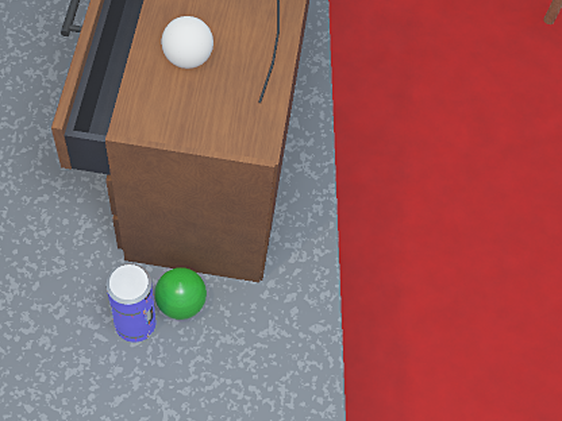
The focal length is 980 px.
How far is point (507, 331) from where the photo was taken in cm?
208.9

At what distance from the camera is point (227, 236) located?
47.03 inches

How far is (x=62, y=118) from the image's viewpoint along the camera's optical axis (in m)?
1.057

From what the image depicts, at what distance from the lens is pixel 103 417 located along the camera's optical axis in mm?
1199

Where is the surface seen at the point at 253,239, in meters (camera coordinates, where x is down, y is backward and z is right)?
(0.035, -1.191, -0.034)

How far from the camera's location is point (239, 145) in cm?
104.6

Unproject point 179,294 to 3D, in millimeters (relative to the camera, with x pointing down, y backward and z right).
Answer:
(105, -1215, -127)

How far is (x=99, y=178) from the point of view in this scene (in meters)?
1.358

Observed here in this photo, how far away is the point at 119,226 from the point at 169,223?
0.071 m

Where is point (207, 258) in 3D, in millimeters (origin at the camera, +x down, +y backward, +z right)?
(62, -1257, -95)

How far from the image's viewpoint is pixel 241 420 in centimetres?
121.0

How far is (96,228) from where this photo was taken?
1.321 meters

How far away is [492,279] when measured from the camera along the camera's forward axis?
2144 mm
